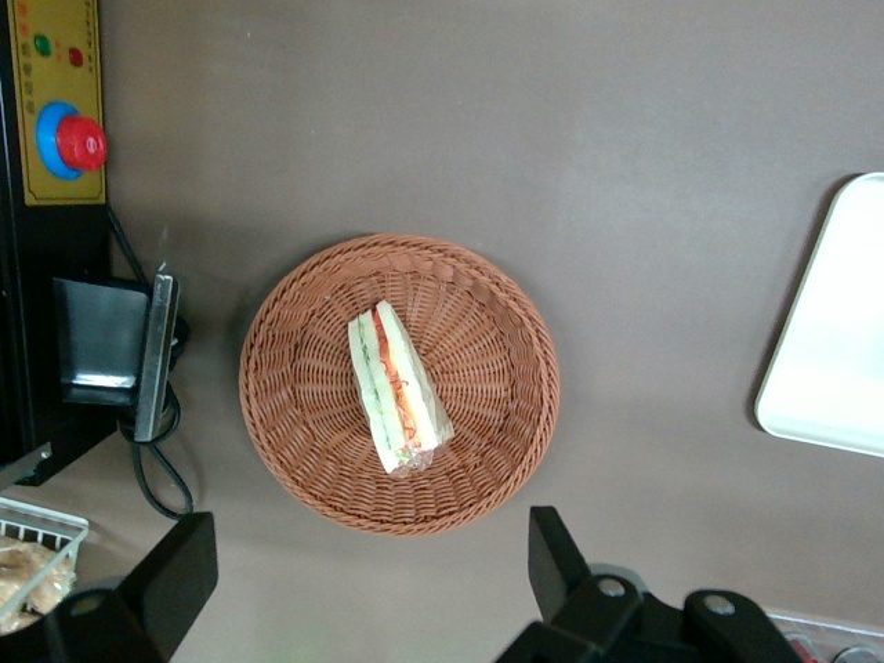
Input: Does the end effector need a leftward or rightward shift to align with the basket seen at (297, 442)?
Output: Should be left.
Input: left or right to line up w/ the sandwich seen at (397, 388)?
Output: Left, judging by the image.
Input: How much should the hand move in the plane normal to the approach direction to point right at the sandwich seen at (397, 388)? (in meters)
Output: Shift 0.027 m to the left and 0.037 m down.
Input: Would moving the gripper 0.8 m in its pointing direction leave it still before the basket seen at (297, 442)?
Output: Nope
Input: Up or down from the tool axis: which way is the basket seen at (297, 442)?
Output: In gripper coordinates, the vertical direction toward the basket seen at (297, 442) is down.
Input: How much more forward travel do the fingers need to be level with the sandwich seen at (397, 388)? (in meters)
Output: It's 0.283 m.
